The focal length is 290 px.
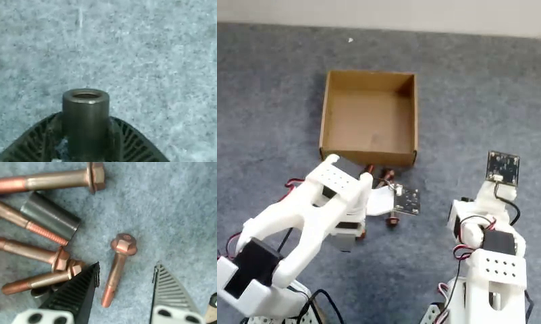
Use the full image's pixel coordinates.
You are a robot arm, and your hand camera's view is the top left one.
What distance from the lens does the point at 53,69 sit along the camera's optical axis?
16.0cm

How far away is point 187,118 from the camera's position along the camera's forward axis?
157 mm

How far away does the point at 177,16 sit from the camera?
0.161 meters

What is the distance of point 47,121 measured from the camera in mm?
118

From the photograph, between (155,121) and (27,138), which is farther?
(155,121)

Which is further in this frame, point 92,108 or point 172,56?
point 172,56

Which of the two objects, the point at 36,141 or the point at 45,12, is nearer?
the point at 36,141

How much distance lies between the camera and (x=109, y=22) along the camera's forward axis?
16.2 centimetres

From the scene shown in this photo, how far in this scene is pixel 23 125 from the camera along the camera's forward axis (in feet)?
0.520

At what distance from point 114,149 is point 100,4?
0.086m

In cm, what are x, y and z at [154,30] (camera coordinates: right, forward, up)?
(2.5, 16.1, 2.8)

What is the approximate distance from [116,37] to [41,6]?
0.046m

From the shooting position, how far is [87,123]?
0.111m

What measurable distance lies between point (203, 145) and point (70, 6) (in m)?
0.105

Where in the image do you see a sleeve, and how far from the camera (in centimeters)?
(85,113), 11.0 centimeters

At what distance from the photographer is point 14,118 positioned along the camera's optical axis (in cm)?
15.9

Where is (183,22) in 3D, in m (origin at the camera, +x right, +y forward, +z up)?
(0.041, 0.161, 0.032)
